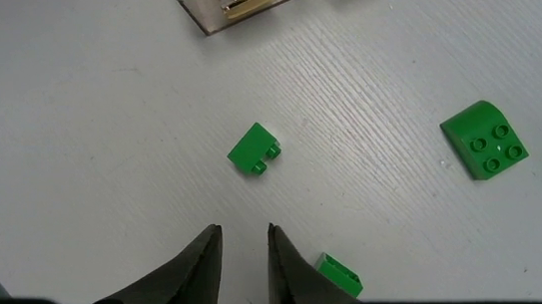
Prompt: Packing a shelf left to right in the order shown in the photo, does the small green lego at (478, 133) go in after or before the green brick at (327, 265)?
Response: after

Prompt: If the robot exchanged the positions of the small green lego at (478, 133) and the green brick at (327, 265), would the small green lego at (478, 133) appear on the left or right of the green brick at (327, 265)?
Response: left

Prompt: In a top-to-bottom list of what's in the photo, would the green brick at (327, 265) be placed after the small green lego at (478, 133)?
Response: yes

